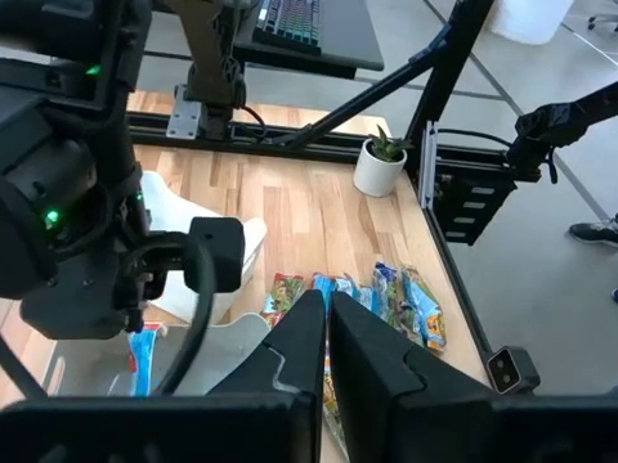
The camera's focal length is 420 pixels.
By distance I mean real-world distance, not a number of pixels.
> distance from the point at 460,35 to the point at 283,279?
approx 0.446 metres
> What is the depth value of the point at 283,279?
Roughly 0.553 metres from the viewpoint.
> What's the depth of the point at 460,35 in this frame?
I'd estimate 0.629 metres.
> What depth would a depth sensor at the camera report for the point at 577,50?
The point at 577,50 sits about 4.028 metres away.
